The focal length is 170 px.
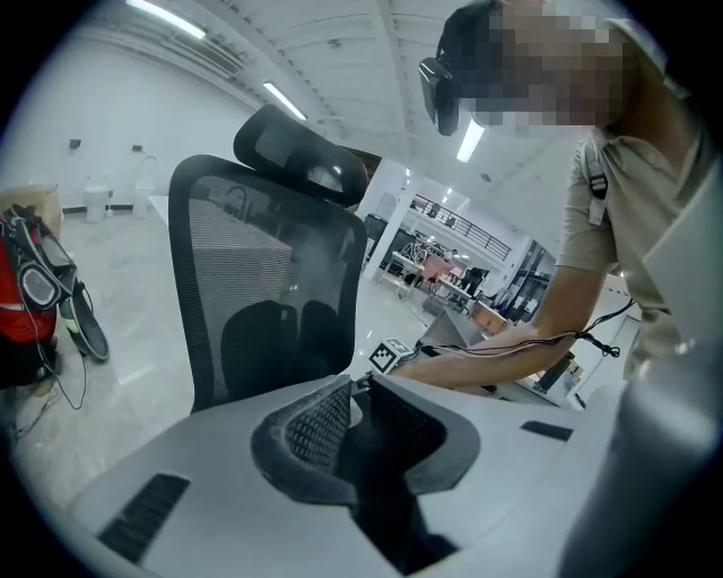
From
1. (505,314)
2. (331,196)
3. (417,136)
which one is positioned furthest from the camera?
(505,314)

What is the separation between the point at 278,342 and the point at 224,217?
0.943 feet

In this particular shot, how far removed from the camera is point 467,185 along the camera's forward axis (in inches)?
112.54

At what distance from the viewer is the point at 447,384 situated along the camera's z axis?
0.996 feet

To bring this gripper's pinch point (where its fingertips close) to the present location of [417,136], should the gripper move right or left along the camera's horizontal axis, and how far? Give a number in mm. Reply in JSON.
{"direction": "right", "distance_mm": 1016}

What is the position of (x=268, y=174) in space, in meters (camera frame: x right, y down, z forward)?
(-0.199, -0.251, 0.302)

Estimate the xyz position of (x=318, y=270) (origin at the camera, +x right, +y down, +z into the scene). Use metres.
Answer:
(-0.111, -0.050, 0.439)

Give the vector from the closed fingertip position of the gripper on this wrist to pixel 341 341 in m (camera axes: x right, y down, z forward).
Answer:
(-0.064, 0.109, 0.402)

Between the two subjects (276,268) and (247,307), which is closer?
(247,307)

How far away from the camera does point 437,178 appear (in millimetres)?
3204

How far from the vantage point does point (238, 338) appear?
0.291m

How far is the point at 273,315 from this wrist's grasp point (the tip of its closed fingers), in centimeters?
31.1

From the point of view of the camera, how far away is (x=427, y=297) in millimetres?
3760

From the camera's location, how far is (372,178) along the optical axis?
3546mm

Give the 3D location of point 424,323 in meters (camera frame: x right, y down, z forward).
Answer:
(1.164, 0.618, 2.937)

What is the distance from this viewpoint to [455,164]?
2499 mm

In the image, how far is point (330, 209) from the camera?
0.450m

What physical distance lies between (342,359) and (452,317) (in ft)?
1.698

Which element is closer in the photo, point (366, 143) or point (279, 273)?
point (279, 273)

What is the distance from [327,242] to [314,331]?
0.808 ft

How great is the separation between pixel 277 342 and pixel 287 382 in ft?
0.382

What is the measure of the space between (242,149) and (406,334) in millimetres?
2423

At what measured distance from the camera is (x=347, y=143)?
135.76 inches

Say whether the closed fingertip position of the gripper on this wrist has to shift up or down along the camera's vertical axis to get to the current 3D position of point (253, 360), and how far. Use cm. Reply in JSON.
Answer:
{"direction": "down", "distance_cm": 10.0}

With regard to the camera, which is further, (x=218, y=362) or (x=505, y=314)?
(x=505, y=314)

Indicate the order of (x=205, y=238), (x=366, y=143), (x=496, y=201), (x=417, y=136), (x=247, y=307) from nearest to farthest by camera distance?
(x=205, y=238), (x=247, y=307), (x=417, y=136), (x=496, y=201), (x=366, y=143)

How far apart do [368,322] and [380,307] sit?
60.5 cm
